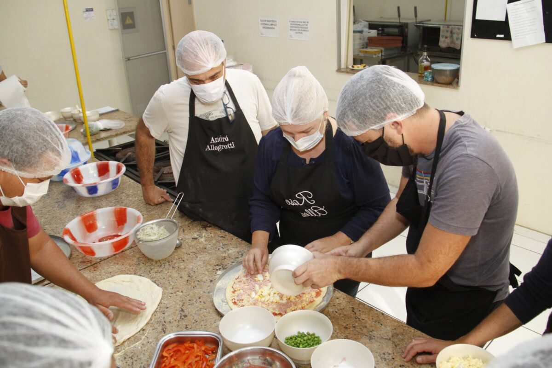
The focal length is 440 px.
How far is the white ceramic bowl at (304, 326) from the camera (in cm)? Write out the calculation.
Edge pixels: (274, 331), (333, 330)
True span ~ 21.7 cm
Span in pixels = sqrt((333 - 274)**2 + (331 - 330)**2) = 59 px
Depth = focal length * true span / span in pixels = 440 * 21.7 / 59 = 161.8 cm
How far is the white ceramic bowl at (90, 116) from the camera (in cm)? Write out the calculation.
Edge pixels: (80, 117), (99, 114)
True span ~ 17.6 cm
Span in pixels = sqrt((99 - 80)**2 + (117 - 114)**2) = 19 px
Depth = focal length * true span / span in pixels = 440 * 17.6 / 19 = 407.6 cm
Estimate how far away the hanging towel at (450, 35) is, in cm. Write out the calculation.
Edge pixels: (450, 24), (450, 47)
True span ~ 26.1 cm
Span in pixels = 47 - 24 = 23 px
Depth = focal length * true span / span in pixels = 440 * 26.1 / 23 = 499.3 cm
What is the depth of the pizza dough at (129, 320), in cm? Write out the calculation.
Edge pixels: (101, 280), (121, 344)
True span ~ 28.1 cm
Span in pixels = sqrt((121 - 101)**2 + (344 - 280)**2) = 67 px
Depth = focal length * true span / span in pixels = 440 * 28.1 / 67 = 184.5 cm
